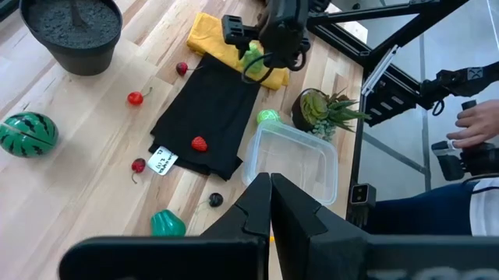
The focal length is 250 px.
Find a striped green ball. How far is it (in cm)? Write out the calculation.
Location: (28, 129)
Opposite edges: (29, 112), (29, 157)
Span in the image = 157 - 112 = 45 px
Actual span ~ 6.0 cm
Depth = focal length * actual span / span in the image = 250 * 6.0 / 45 = 33.3 cm
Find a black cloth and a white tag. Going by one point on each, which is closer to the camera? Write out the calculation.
Black cloth: at (208, 112), depth ~ 49.6 cm
White tag: at (161, 160), depth ~ 43.2 cm
Compare the depths: 43.2 < 49.6
Closer: white tag
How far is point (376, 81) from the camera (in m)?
0.73
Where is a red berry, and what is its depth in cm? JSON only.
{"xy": [199, 146], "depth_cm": 45.2}
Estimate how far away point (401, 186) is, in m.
1.94
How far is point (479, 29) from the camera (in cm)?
345.9
